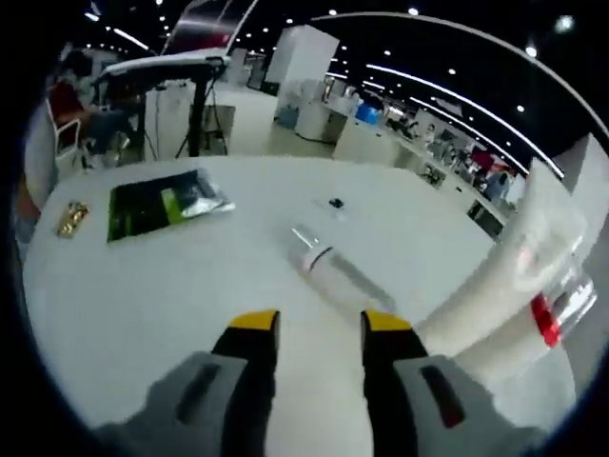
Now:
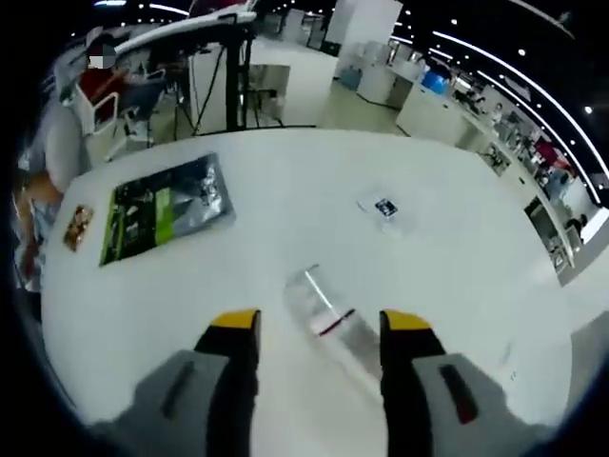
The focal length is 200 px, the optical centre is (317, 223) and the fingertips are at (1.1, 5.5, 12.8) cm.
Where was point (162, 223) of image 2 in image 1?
[171, 210]
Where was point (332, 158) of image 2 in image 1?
[294, 175]
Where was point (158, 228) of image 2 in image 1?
[169, 213]
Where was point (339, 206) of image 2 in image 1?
[305, 203]
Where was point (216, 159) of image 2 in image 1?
[206, 171]
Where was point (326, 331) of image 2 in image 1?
[313, 267]
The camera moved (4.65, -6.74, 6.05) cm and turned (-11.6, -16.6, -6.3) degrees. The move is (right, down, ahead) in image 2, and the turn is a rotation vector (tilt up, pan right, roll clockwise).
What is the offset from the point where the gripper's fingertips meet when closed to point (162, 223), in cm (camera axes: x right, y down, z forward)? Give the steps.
Same point in image 1: (171, 210)
Lens distortion: too large to triangulate
Depth ≈ 14.5 cm
Right of the camera ≈ -14.6 cm
Down from the camera ≈ 0.0 cm
From the fingertips = (right, down, depth) - fingertips = (-14.6, 0.0, 14.5) - (1.1, 5.5, 12.8) = (-15.7, -5.5, 1.7) cm
Would the fingertips close on that exact spot? no
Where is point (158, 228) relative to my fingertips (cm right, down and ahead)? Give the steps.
Same point in image 1: (169, 213)
Lens distortion: too large to triangulate
Depth ≈ 14.0 cm
Right of the camera ≈ -14.6 cm
Down from the camera ≈ 0.5 cm
From the fingertips = (right, down, depth) - fingertips = (-14.6, 0.5, 14.0) - (1.1, 5.5, 12.8) = (-15.7, -5.0, 1.2) cm
Would the fingertips close on that exact spot? no
